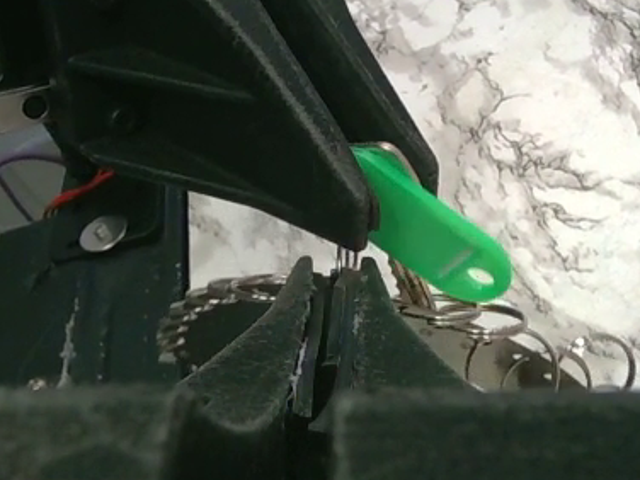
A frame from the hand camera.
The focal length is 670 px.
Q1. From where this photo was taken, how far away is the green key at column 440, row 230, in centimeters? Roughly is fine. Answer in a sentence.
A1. It's roughly 13 centimeters from the lens.

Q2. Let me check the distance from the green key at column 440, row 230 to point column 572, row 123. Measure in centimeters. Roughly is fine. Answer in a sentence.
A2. It's about 28 centimeters.

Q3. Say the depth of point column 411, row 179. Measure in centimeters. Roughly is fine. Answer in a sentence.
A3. I'd estimate 14 centimeters.

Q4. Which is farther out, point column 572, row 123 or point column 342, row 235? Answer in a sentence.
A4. Point column 572, row 123 sits farther back.

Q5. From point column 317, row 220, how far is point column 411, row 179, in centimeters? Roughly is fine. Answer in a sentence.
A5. I get 2 centimeters.

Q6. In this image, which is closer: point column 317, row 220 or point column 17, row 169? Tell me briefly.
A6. point column 317, row 220

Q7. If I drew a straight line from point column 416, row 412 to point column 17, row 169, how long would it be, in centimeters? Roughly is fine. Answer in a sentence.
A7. They're about 53 centimeters apart.

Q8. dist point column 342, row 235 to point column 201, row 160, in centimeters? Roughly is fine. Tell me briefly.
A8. 4 centimeters

